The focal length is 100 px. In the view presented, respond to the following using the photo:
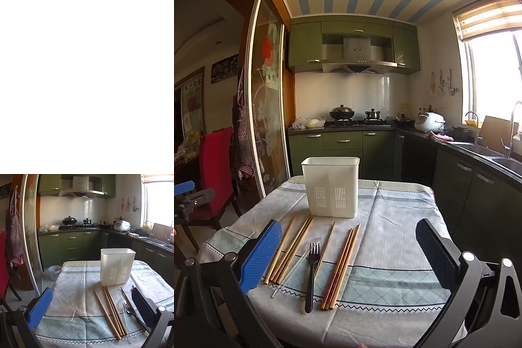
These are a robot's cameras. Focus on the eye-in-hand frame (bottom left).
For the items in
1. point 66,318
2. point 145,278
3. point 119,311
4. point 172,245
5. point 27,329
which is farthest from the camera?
point 172,245

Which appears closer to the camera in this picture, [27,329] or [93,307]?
[27,329]

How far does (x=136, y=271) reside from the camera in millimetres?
521

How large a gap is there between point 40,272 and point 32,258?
56.1 centimetres

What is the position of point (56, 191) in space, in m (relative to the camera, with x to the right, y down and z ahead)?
(-0.618, -1.375, 1.453)

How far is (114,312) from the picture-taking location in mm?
277

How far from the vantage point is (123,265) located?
37.2cm

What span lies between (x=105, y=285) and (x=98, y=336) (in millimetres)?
236

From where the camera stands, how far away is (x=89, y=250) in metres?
2.019

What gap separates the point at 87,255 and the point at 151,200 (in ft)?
5.843

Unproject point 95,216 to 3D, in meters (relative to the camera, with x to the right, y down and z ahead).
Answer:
(0.217, -1.159, 2.312)

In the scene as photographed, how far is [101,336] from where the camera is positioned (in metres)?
0.202

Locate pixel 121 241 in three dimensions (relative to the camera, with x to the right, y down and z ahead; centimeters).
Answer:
(53.5, -31.5, 140.4)

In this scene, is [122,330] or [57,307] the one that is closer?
[122,330]

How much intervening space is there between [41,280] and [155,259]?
1.684m

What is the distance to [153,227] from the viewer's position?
4.207ft

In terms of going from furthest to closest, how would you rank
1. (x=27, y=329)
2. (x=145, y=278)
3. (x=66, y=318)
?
(x=145, y=278)
(x=66, y=318)
(x=27, y=329)

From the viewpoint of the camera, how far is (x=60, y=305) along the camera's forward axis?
0.308 metres

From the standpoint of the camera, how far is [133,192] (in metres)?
1.431

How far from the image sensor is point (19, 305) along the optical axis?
1000 millimetres

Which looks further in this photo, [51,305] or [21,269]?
[21,269]

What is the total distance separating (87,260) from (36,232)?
4.007 feet

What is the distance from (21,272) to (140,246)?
1.671m
